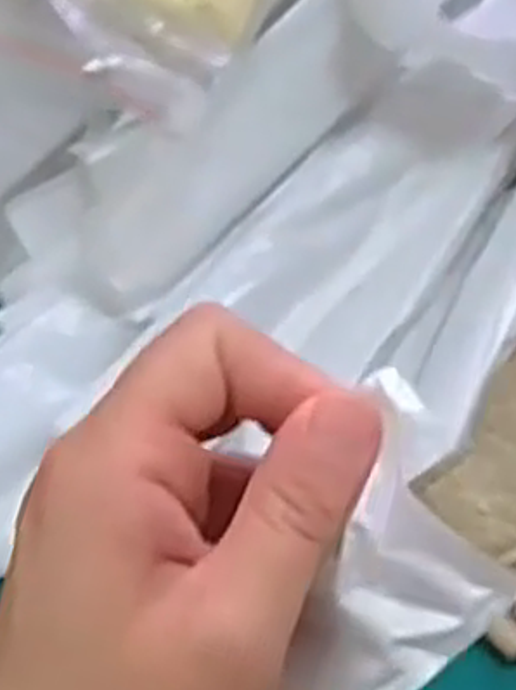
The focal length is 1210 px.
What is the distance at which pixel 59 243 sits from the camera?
507 millimetres

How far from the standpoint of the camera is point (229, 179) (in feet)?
1.731

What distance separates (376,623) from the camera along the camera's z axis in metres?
0.241

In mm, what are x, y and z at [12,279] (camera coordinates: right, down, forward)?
(-103, -28, 507)

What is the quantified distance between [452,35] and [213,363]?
0.360 m

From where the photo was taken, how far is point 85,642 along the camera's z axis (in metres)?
0.229

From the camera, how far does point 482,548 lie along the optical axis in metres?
0.232

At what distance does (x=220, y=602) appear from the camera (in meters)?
0.232

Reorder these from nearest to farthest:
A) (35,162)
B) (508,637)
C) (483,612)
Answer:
(483,612) < (508,637) < (35,162)

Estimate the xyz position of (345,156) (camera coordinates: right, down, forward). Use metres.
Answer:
(0.040, -0.086, 0.550)

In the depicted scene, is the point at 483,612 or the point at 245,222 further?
the point at 245,222

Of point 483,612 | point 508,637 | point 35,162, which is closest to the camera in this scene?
point 483,612

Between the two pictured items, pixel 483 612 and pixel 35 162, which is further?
pixel 35 162

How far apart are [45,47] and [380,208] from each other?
0.167m

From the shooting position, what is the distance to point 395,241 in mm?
536

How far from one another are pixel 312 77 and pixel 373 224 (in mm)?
73

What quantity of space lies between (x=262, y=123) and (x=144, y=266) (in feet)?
0.284

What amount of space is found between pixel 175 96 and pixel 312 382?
21.9 centimetres

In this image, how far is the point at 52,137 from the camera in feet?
1.722

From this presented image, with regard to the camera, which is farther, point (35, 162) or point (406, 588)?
point (35, 162)

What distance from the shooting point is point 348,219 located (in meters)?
0.538

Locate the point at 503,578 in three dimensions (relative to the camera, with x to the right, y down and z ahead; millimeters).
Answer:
(46, 43, 231)
